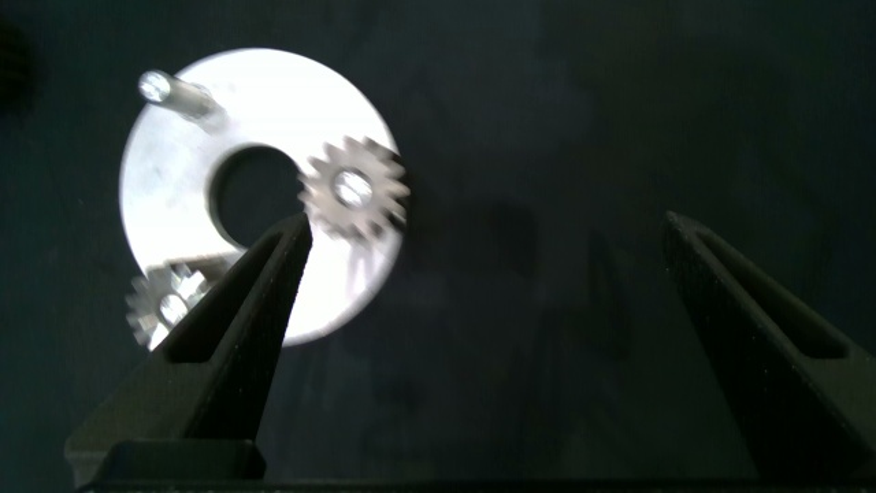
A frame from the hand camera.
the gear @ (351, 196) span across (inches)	1.8
